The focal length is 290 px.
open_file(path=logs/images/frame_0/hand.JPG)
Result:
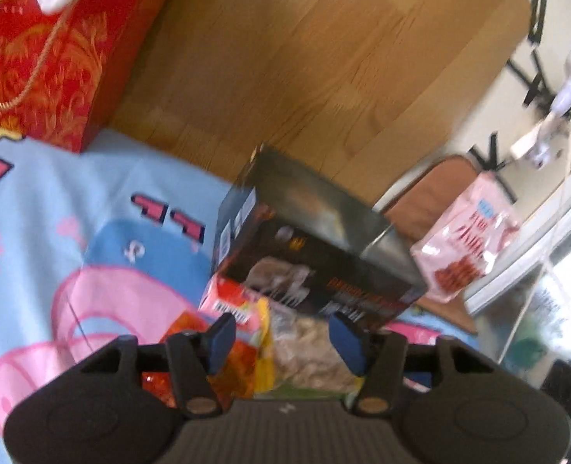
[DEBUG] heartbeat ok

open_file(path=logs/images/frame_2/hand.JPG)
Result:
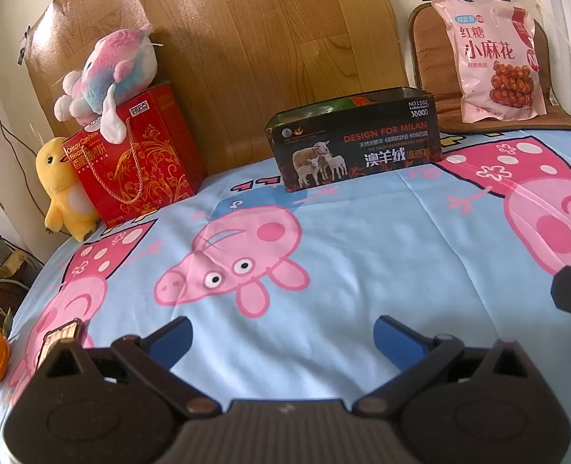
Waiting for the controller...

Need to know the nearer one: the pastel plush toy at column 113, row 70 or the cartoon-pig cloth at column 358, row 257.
the cartoon-pig cloth
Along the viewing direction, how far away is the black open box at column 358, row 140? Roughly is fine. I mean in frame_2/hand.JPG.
0.31 m
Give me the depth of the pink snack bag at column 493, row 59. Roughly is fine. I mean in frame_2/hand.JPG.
0.31 m
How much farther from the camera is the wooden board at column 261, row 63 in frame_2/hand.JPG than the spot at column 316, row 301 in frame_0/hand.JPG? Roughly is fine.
0.19 m
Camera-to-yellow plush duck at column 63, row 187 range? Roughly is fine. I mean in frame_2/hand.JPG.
0.43 m
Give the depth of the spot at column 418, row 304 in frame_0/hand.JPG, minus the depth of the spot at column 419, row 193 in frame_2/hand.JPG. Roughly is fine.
0.15 m
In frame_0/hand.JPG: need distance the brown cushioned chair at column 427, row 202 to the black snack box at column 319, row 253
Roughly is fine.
0.33 m
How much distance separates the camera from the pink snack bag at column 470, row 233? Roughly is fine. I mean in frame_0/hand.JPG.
0.40 m
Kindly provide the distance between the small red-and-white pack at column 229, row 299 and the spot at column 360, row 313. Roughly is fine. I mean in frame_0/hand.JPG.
0.14 m
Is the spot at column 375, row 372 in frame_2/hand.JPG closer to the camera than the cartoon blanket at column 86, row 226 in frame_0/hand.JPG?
yes
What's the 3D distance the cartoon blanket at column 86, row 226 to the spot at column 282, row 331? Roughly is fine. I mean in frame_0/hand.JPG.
0.17 m
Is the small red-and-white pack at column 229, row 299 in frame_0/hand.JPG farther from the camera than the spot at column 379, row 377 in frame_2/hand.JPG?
yes
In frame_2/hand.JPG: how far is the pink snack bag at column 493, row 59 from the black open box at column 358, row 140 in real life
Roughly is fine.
0.31 m
